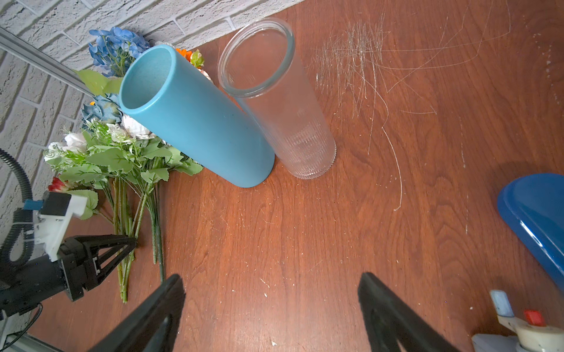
how far apart the point at 179,15 and the point at 386,202
(1) 114.4 centimetres
(2) 33.2 centimetres
(3) 61.6 centimetres
(4) 212.5 centimetres
-> (3) 61.6 centimetres
Between the point at 154,58 and the point at 349,249, what's the distance?
(1) 30.9 centimetres
(2) 49.0 centimetres
-> (1) 30.9 centimetres
How far away from the viewer does the point at 460,280 sit?
(1) 9.9 centimetres
(2) 21.7 centimetres
(3) 6.7 centimetres
(4) 14.7 centimetres
-> (2) 21.7 centimetres
Work out how far the point at 386,202 is from the camera's viewpoint.
(1) 16.0 centimetres
(2) 44.2 centimetres
(3) 73.5 centimetres
(4) 26.6 centimetres
-> (4) 26.6 centimetres
Which one is more in the foreground, the point at 349,249 or the point at 154,58?
(1) the point at 154,58
(2) the point at 349,249
-> (1) the point at 154,58
How far does the point at 271,308 lie from the point of view of this shot?
(1) 10.9 centimetres
(2) 28.5 centimetres
(3) 17.7 centimetres
-> (2) 28.5 centimetres
depth from camera for the point at 179,15
(1) 224.5 centimetres
(2) 50.6 centimetres
(3) 106.6 centimetres
(4) 24.0 centimetres
-> (2) 50.6 centimetres
